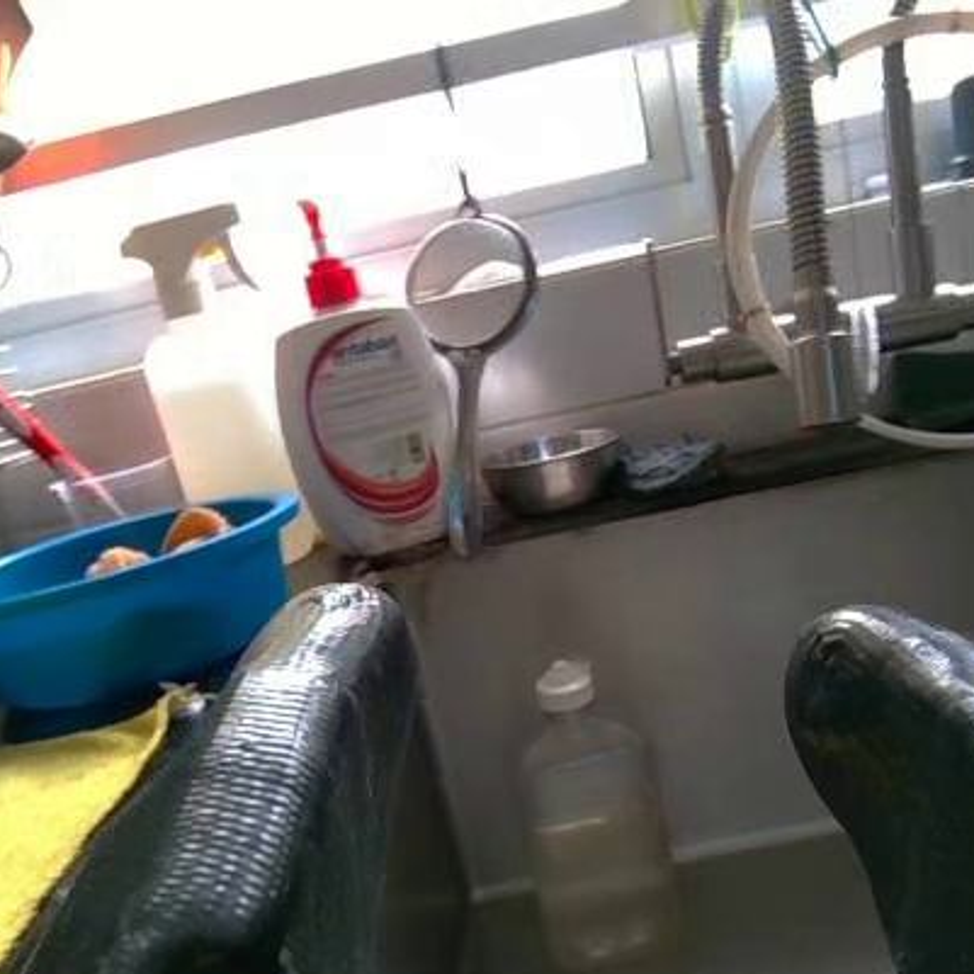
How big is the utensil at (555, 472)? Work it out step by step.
Real size ≈ 7.5 cm
Opposite edges: (490, 489), (620, 457)
Size in pixels = sqrt((620 - 490)^2 + (489 - 457)^2) = 134 px
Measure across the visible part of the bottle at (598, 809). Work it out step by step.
Real size ≈ 7.1 cm
Opposite edges: (530, 823), (656, 798)
Size in pixels = sqrt((656 - 530)^2 + (823 - 798)^2) = 128 px
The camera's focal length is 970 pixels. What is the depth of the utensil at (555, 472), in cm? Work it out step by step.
Distance = focal length * real size / size in pixels = 970 * 7.5 / 134 = 54.3 cm
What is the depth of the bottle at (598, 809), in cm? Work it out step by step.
Distance = focal length * real size / size in pixels = 970 * 7.1 / 128 = 53.8 cm
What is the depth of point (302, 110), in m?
0.562
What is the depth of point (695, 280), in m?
0.545
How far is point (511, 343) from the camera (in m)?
0.567
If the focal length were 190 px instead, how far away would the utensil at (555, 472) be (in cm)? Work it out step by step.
Distance = focal length * real size / size in pixels = 190 * 7.5 / 134 = 10.6 cm
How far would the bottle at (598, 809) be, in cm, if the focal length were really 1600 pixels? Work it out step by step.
Distance = focal length * real size / size in pixels = 1600 * 7.1 / 128 = 88.8 cm
